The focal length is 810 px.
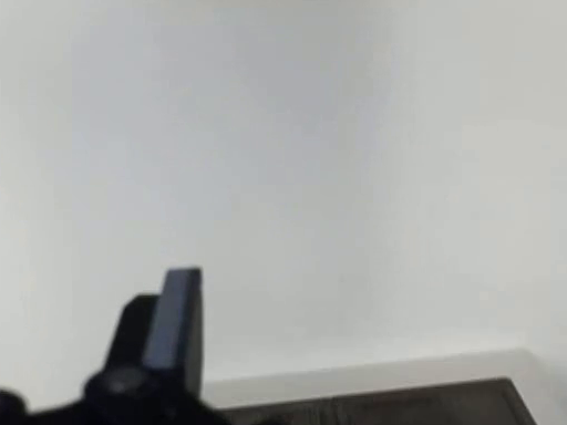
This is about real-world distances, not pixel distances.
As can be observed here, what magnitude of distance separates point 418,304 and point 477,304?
68mm

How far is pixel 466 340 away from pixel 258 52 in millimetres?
414

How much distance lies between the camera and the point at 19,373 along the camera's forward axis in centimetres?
90.1

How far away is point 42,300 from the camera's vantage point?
0.864 meters

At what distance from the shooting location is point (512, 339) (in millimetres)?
942

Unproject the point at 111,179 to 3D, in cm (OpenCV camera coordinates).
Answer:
(-17.3, -3.3, 81.2)

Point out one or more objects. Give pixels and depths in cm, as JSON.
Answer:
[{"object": "round table", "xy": [354, 90], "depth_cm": 79.4}]

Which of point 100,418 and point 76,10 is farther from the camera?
point 76,10

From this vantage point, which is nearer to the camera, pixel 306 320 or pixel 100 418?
pixel 100 418

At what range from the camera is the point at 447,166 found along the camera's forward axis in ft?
2.741

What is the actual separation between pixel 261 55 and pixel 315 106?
7.3cm

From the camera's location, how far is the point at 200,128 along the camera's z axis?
2.621ft

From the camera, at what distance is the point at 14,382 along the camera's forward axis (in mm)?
906

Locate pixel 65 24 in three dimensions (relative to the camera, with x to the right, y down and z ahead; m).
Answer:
(-0.202, -0.174, 0.751)

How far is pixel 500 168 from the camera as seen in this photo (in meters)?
0.839

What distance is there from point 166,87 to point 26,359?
350 millimetres

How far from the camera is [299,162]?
0.822 m

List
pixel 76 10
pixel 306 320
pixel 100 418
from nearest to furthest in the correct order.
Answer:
pixel 100 418 < pixel 76 10 < pixel 306 320
